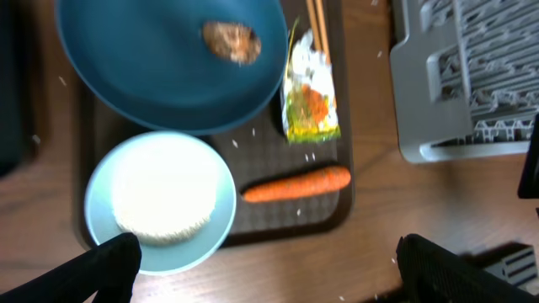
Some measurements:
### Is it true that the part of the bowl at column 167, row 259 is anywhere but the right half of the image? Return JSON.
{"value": "yes"}

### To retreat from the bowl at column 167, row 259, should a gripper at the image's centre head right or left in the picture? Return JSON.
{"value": "right"}

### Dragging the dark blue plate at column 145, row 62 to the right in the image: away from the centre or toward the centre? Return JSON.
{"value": "toward the centre"}

